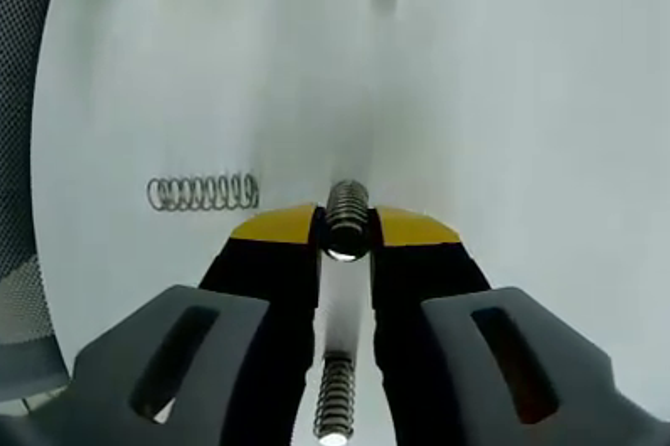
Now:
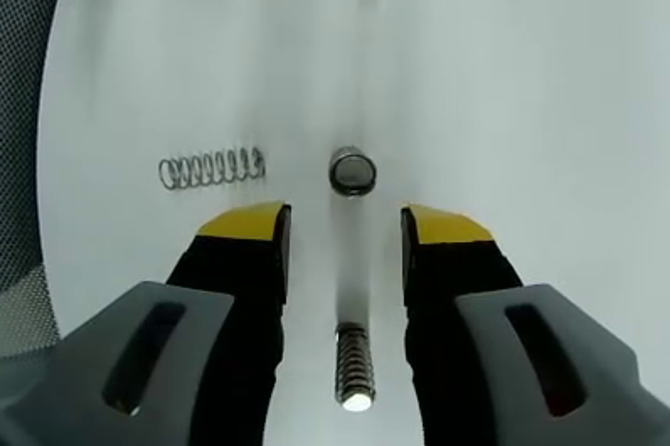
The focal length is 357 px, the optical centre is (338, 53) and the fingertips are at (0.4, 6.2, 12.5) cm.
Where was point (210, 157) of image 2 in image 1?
[201, 181]
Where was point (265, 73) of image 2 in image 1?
[267, 89]
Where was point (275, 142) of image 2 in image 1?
[273, 166]
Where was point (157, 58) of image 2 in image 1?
[152, 66]
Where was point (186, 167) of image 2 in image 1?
[176, 189]
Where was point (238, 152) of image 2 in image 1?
[230, 178]
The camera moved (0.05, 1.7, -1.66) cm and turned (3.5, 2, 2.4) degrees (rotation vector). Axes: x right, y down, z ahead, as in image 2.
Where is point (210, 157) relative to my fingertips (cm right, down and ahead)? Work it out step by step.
Same point in image 1: (201, 181)
Lens distortion: too large to triangulate
Depth ~ 16.5 cm
Right of the camera ~ -6.4 cm
Down from the camera ~ 5.2 cm
From the fingertips = (right, down, depth) - fingertips = (-6.4, 5.2, 16.5) - (0.4, 6.2, 12.5) = (-6.8, -1.0, 4.0) cm
Between the fingers? no
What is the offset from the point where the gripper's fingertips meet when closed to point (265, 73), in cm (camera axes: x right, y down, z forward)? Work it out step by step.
Same point in image 1: (267, 89)
Lens distortion: small
With the camera's turn undone = (267, 89) rotated by (-3.5, -2, -2.4) degrees = (255, 115)
Parallax in y = 115 - 73 = 42 px
Pixels from centre = 115 - 53 = 62 px
Depth = (focal length * move down - pixels from centre * move ahead) / parallax = (357 * 1.7 - 62 * (-1.66)) / 42 = (606.9 - (-102.92)) / 42 = 709.82 / 42 = 16.9 cm
Right of the camera = (x - centre x) * depth / focal length = (265 - 338) * 16.9 / 357 = -3.5 cm
Down from the camera = (y - centre y) * depth / focal length = (73 - 53) * 16.9 / 357 = 0.9 cm
From the fingertips = (right, down, depth) - fingertips = (-3.5, 0.9, 16.9) - (0.4, 6.2, 12.5) = (-3.9, -5.3, 4.4) cm
Between the fingers? no
